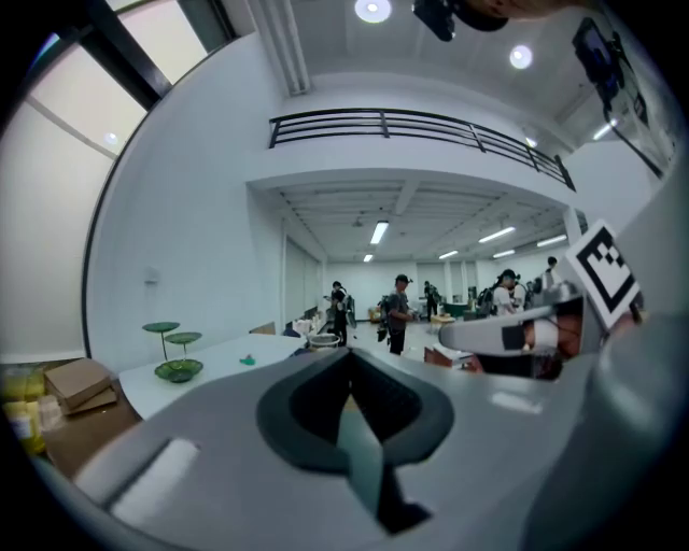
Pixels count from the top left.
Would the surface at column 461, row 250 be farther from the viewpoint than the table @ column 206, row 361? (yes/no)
Yes.
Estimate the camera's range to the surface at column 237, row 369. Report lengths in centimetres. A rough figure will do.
~67 cm.
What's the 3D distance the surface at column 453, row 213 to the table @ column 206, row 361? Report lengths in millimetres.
~4058 mm.
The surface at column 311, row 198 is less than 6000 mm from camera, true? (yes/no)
Yes.
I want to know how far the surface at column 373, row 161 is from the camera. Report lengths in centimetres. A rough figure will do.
~150 cm.
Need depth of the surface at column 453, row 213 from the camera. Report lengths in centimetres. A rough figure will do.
~286 cm.
